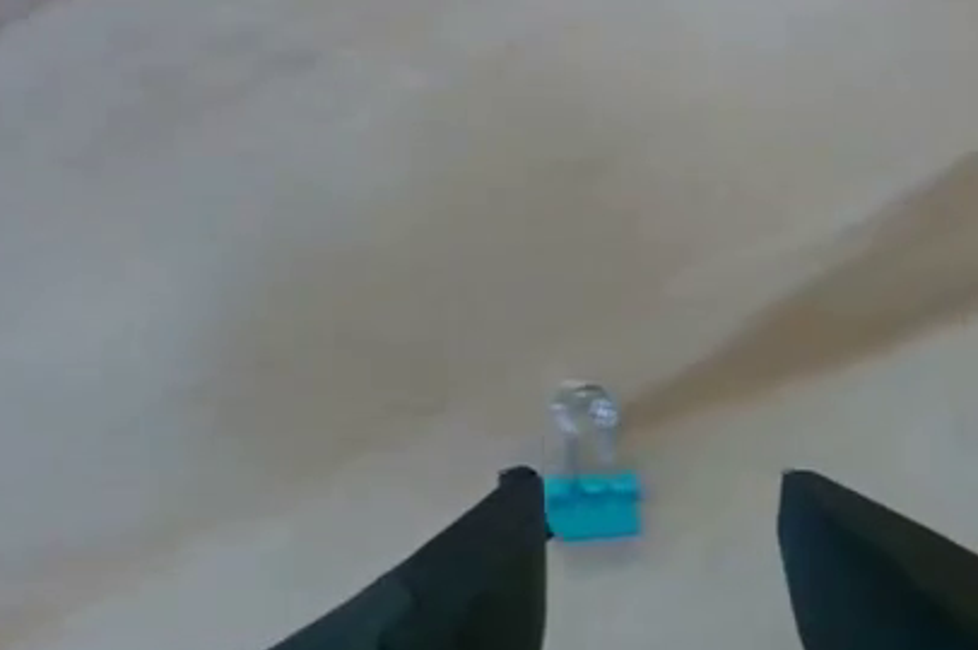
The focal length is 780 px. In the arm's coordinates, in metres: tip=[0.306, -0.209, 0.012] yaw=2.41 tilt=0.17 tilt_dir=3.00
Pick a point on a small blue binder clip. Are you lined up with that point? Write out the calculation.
Small blue binder clip: pixel (593, 489)
Spot straight below the gripper: (641, 442)
Gap right in the image ≈ -0.009 m
Gap up in the image ≈ -0.007 m
Image right, in the arm's axes = (cos(yaw), sin(yaw)) = (cos(2.41), sin(2.41)) = (-0.744, 0.668)
Image up, in the arm's axes = (-sin(yaw), cos(yaw)) = (-0.668, -0.744)
Move = gap right × image right + gap up × image up = -0.009 × (-0.744, 0.668) + (-0.007) × (-0.668, -0.744) = (0.011, -0.001) m
Goal = tip + move = (0.306, -0.209) + (0.011, -0.001) = (0.317, -0.210) m
Length of the move = √(0.011² + (-0.001)²) = 0.011 m
Lined up (within 0.02 m)? 0.011 < 0.02, so yes
